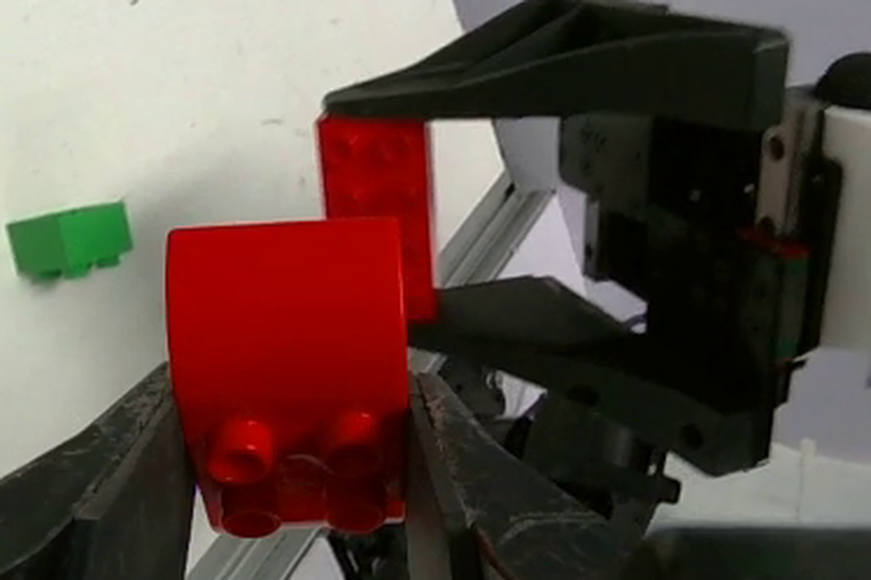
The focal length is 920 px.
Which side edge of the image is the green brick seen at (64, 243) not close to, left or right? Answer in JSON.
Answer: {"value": "right"}
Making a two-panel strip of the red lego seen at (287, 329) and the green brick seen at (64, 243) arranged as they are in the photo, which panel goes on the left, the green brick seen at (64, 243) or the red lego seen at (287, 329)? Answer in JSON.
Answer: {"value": "the green brick"}
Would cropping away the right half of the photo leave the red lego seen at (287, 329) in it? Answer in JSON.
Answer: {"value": "yes"}
